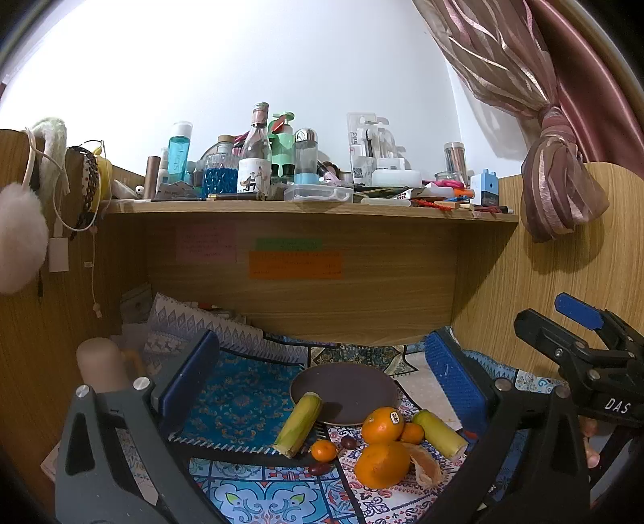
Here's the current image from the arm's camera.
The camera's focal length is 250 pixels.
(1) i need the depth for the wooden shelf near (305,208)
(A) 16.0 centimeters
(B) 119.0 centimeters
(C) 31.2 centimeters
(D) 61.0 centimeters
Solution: C
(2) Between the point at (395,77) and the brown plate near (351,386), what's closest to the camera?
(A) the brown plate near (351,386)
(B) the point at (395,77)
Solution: A
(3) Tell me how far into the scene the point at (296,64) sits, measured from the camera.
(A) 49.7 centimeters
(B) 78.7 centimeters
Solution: A
